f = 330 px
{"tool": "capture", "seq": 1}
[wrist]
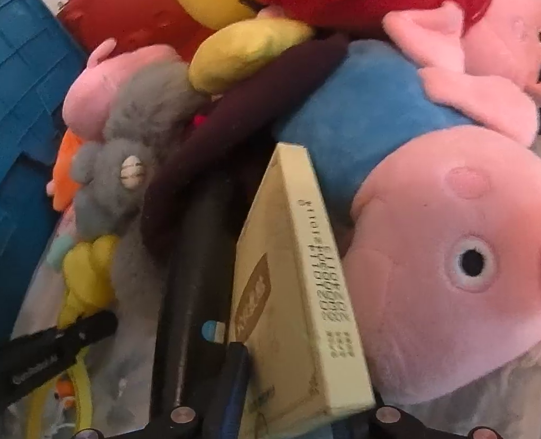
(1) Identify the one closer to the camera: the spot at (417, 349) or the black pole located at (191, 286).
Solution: The spot at (417, 349)
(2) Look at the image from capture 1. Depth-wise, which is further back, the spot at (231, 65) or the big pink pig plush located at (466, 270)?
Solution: The spot at (231, 65)
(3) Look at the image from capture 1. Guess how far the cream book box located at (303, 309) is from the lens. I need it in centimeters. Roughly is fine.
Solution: 8cm
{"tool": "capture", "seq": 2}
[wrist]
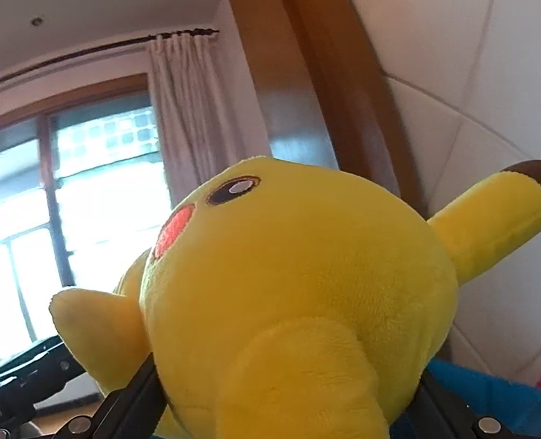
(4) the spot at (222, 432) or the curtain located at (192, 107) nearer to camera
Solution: The spot at (222, 432)
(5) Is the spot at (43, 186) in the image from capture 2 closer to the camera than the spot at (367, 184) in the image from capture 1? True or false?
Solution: False
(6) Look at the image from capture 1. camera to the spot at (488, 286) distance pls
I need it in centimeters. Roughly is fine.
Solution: 8cm
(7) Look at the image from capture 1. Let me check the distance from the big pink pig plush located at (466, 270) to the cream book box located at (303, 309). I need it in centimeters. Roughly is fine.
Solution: 5cm
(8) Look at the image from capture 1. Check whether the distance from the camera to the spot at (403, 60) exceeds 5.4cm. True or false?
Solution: True
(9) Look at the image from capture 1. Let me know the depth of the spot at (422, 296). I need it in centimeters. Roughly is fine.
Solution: 9cm
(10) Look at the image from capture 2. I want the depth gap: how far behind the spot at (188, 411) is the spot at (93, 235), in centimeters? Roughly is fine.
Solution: 139cm
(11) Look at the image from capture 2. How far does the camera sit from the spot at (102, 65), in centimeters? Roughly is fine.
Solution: 143cm
